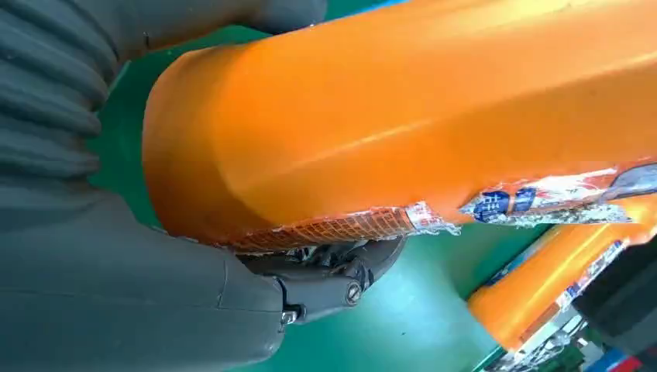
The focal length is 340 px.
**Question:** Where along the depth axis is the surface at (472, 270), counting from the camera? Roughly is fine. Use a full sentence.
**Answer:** The distance between the lens and the surface at (472, 270) is 39 centimetres.

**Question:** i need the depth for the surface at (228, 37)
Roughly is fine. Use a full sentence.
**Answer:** Measured from the camera, the surface at (228, 37) is 14 centimetres away.

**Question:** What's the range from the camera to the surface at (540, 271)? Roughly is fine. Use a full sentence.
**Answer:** From the lens, the surface at (540, 271) is about 39 centimetres away.

